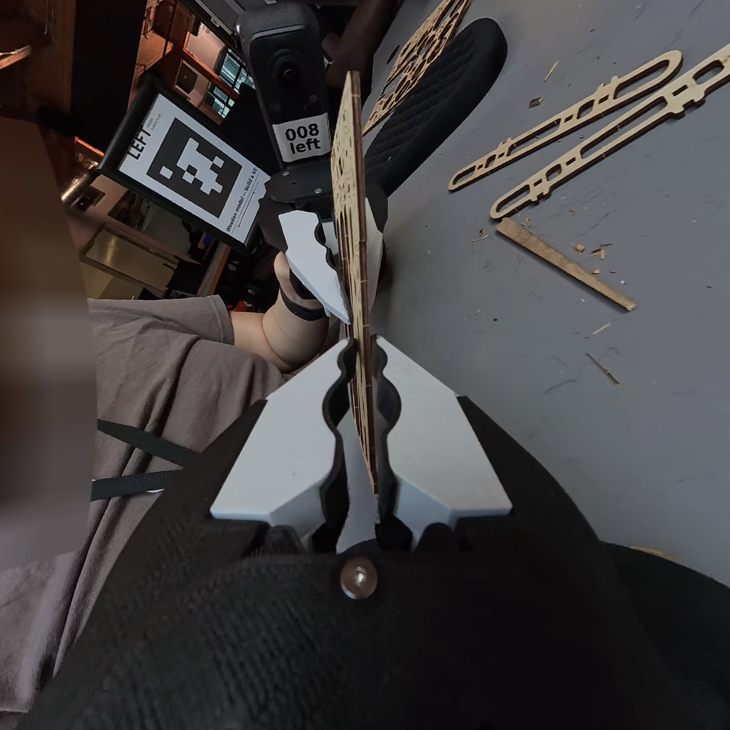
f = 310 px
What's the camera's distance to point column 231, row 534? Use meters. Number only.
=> 0.060
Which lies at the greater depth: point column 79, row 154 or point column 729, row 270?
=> point column 79, row 154
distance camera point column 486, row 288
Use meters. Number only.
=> 0.177
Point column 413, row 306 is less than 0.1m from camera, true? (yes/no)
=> no
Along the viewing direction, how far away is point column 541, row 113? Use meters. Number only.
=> 0.196
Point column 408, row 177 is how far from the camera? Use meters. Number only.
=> 0.313
